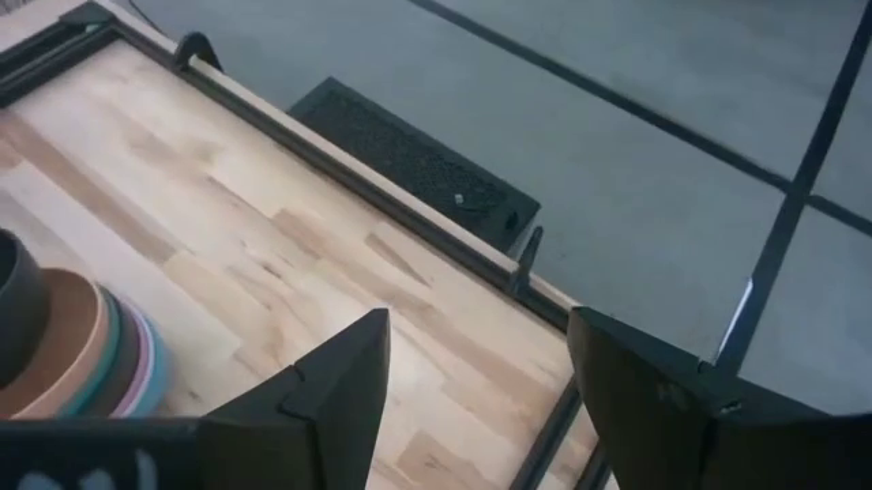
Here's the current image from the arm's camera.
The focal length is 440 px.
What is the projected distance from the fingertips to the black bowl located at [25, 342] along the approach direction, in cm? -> 16.8
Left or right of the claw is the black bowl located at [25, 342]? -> left
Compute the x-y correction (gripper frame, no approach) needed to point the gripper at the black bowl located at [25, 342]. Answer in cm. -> left 30.0, down 11.5
